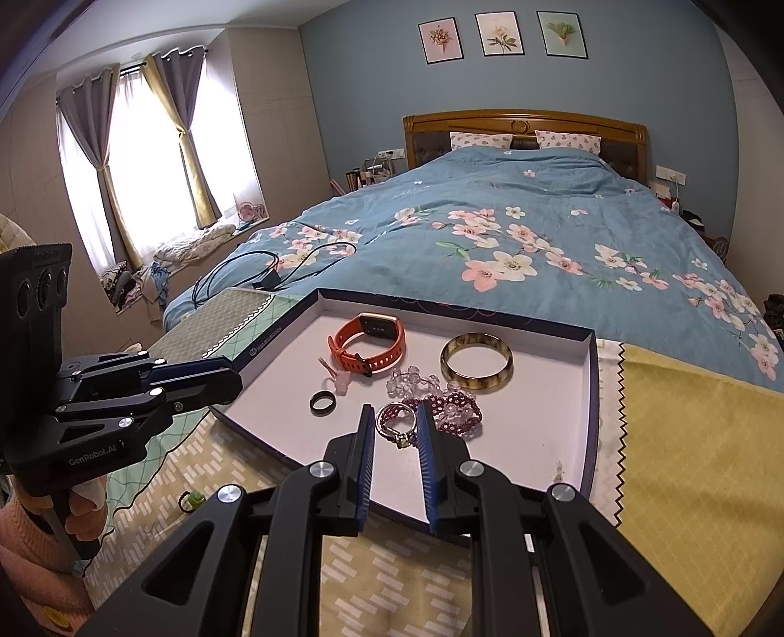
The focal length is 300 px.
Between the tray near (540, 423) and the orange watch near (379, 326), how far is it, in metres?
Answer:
0.168
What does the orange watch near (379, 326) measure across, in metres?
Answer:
0.067
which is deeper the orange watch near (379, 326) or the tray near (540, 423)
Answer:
orange watch
